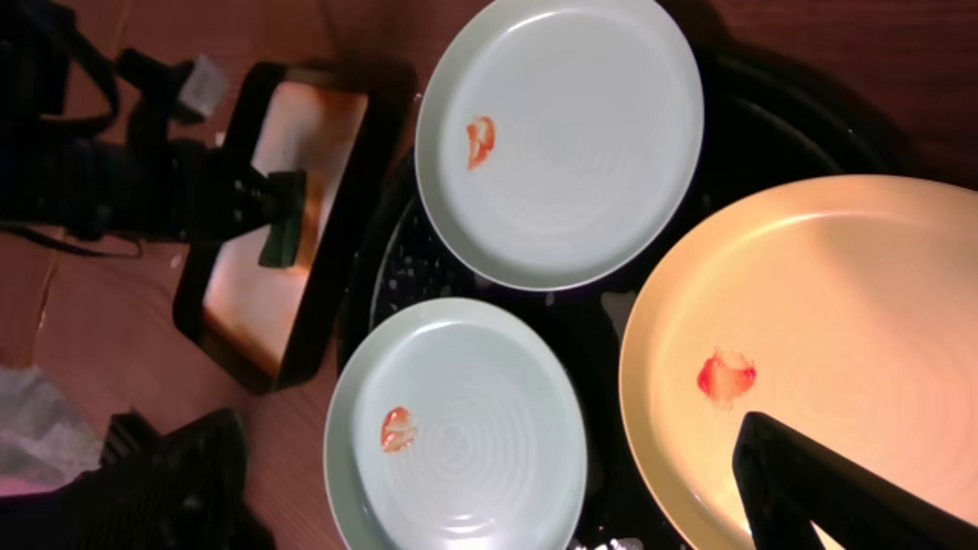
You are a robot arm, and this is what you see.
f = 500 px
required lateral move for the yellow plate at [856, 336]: right
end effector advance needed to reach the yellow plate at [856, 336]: 114 mm
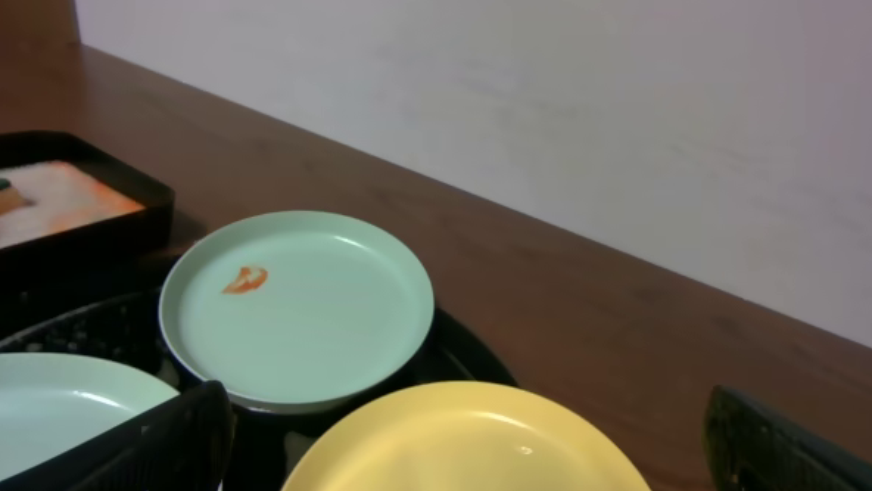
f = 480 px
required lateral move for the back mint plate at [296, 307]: left
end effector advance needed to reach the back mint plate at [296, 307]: 229 mm
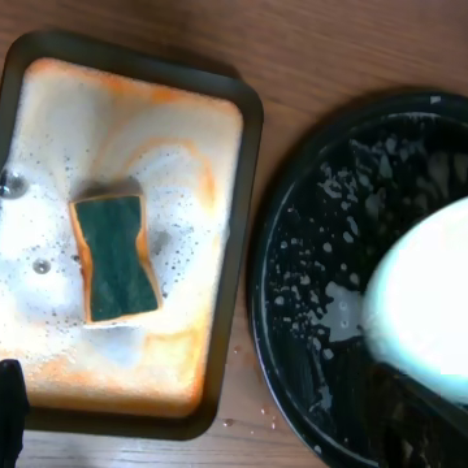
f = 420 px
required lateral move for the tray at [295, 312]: right
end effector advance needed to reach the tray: 226 mm
